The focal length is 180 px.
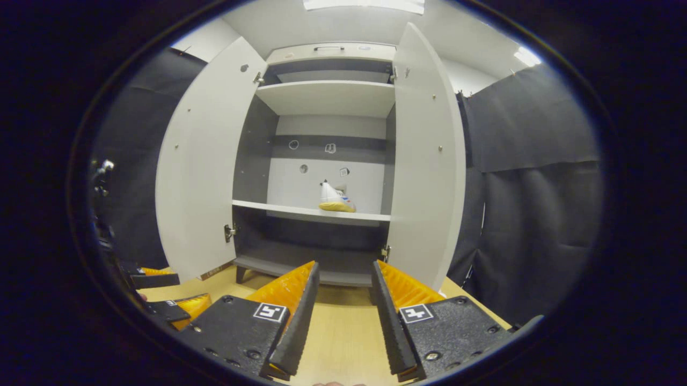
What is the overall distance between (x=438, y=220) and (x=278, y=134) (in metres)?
0.760

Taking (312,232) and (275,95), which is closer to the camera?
(275,95)

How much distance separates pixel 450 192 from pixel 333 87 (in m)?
0.530

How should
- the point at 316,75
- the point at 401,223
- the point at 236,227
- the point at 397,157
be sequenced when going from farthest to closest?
1. the point at 316,75
2. the point at 236,227
3. the point at 397,157
4. the point at 401,223

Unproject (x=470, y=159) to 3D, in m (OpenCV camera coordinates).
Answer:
(0.815, -0.277, 0.862)

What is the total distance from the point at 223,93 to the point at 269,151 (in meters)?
0.407

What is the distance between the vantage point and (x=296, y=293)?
9.2 cm

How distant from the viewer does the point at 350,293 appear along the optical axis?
50.9 cm

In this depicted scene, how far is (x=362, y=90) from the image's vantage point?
0.472 metres

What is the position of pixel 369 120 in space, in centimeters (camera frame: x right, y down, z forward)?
(10.9, -38.0, 68.0)

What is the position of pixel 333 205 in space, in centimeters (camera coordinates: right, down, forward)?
(-2.6, 2.1, 41.2)

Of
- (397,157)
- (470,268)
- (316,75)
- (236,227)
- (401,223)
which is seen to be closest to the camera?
(401,223)

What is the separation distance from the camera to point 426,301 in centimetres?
7.4

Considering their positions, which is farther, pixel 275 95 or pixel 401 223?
pixel 275 95

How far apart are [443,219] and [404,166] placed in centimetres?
18.9

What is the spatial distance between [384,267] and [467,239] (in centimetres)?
110.1

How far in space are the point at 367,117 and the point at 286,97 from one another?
14.17 inches

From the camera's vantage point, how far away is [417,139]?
26.9 centimetres

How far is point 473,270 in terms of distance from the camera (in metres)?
0.859

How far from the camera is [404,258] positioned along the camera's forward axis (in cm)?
28.2

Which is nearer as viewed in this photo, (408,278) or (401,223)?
(408,278)

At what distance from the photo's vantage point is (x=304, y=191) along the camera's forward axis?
714mm

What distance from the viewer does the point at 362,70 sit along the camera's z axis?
0.505 m
